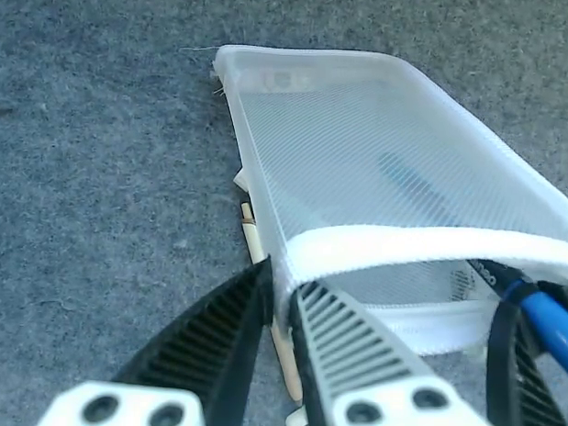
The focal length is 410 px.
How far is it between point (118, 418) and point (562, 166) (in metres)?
0.34

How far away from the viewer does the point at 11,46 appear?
0.28 m

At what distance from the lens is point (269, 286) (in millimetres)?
128

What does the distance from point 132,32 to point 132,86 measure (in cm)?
3.8

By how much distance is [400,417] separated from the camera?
0.07 metres

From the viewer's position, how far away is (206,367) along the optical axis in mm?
91

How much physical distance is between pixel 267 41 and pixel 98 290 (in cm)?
20.9

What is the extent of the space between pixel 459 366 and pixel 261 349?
143 millimetres

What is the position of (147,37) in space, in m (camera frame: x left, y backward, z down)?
(0.095, -0.290, -0.122)

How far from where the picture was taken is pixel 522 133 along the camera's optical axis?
0.30m

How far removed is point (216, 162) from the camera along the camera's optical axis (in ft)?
0.95

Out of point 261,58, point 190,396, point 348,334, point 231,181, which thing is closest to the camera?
point 190,396

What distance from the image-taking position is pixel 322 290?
4.62 inches

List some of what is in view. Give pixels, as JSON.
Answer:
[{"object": "white see-through mesh pouch", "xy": [379, 157]}]

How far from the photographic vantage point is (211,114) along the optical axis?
291 mm

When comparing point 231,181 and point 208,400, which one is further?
point 231,181

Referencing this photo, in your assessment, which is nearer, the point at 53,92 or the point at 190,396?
the point at 190,396

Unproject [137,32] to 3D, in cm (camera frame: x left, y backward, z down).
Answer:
(10.2, -28.9, -12.5)
